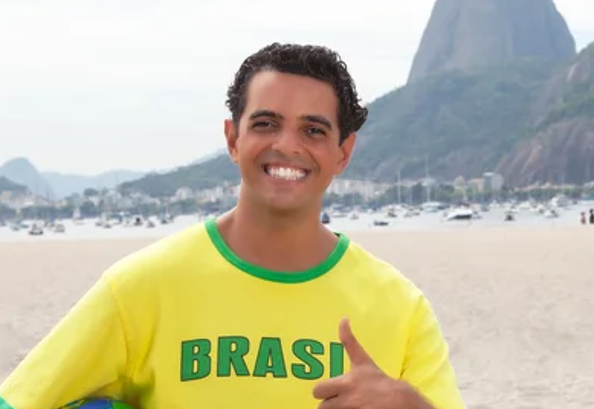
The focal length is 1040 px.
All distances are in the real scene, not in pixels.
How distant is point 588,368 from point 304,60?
1121 centimetres

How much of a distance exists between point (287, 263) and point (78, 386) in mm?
584

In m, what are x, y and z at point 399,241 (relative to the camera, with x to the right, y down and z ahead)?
(5.27, 1.93, 53.51)

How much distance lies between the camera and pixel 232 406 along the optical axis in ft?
8.12

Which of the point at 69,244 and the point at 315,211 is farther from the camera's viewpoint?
the point at 69,244

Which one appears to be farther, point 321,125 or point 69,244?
point 69,244

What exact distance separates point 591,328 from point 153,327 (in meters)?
14.8

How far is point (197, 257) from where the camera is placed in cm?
254

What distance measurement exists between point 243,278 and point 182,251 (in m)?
0.16

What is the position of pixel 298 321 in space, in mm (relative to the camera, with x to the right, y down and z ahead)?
(4, 282, 2511)

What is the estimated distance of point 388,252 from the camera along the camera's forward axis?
1665 inches

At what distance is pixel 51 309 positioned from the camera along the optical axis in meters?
21.6

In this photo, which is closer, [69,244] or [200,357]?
[200,357]

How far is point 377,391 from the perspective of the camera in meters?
2.26

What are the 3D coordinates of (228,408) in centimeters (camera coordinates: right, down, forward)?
(-16, 49, 247)

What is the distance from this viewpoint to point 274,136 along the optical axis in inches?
99.9

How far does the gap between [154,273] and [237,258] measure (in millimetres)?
207

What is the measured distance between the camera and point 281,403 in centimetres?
248

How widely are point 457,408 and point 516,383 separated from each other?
988 centimetres

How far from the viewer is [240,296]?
251cm

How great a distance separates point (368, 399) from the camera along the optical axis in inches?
88.2
